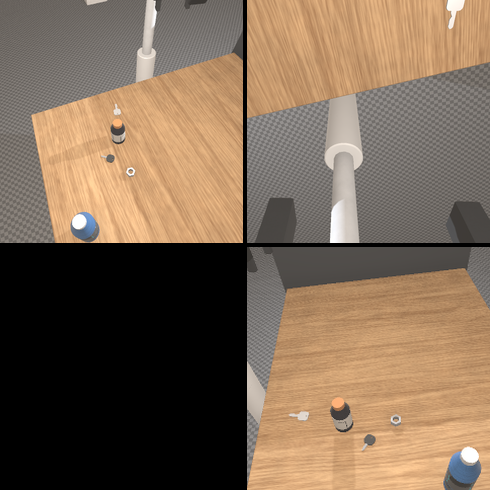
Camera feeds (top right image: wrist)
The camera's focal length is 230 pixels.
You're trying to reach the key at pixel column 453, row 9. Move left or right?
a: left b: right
b
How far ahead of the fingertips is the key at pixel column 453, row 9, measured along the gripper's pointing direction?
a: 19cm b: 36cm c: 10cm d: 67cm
b
